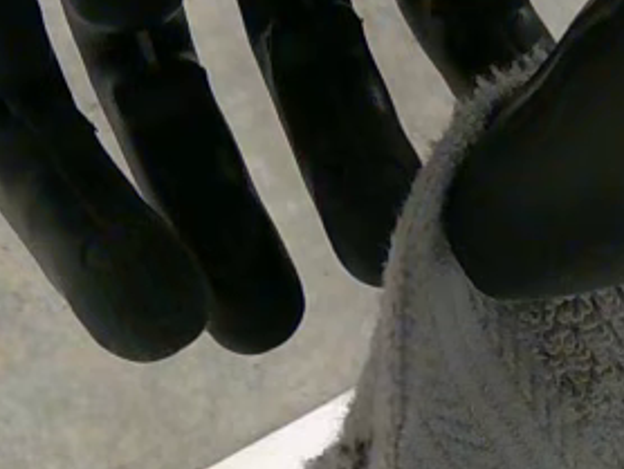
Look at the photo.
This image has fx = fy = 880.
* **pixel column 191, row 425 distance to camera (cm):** 64.3
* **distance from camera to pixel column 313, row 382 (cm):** 66.1
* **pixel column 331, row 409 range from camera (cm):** 64.5
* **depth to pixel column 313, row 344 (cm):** 66.0
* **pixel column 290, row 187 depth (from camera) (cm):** 65.2
